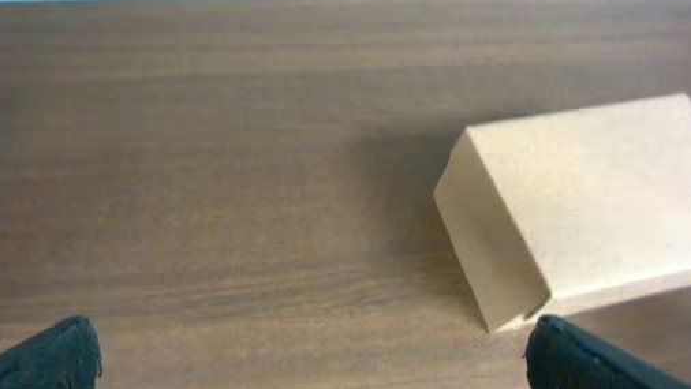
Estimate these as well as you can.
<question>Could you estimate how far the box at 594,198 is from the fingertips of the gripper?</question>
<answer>~28.5 cm</answer>
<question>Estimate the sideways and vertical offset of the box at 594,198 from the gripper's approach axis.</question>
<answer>right by 19.1 cm, down by 7.3 cm</answer>
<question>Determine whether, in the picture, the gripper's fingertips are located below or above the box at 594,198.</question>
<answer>below</answer>
